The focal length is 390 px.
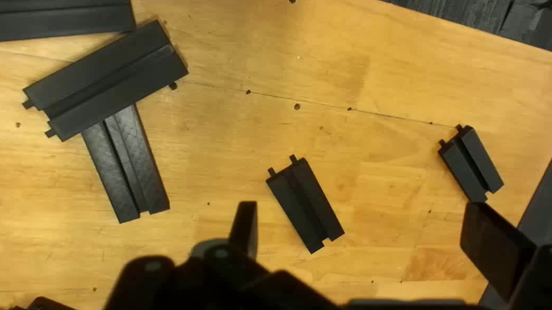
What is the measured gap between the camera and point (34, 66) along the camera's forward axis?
410mm

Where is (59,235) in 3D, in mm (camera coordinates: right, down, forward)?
(-270, 101, 489)

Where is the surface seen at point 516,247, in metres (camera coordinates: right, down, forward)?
(0.078, 0.030, 0.122)

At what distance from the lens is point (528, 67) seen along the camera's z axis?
1.928 feet

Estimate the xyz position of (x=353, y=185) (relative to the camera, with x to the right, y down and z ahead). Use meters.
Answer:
(0.119, 0.048, 0.585)

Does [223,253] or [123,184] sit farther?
[123,184]

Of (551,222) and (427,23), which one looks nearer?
(427,23)

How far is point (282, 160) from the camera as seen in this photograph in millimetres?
535

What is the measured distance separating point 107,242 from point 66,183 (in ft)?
0.317

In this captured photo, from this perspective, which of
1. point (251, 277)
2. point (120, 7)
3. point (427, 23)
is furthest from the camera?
point (427, 23)

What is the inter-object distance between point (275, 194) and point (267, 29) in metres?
0.221

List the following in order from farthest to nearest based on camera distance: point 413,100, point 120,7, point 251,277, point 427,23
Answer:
point 413,100 → point 427,23 → point 120,7 → point 251,277

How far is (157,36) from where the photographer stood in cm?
41.2

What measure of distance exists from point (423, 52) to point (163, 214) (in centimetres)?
41.7

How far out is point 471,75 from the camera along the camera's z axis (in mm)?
565

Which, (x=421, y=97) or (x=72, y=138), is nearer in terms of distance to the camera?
(x=72, y=138)

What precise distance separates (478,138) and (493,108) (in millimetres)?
54

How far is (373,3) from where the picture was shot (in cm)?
48.2

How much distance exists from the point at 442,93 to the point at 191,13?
36.9 cm

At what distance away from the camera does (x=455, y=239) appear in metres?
0.695

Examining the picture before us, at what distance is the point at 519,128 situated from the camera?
63.3cm

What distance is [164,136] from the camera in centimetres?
47.7

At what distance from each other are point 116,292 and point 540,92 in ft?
2.336
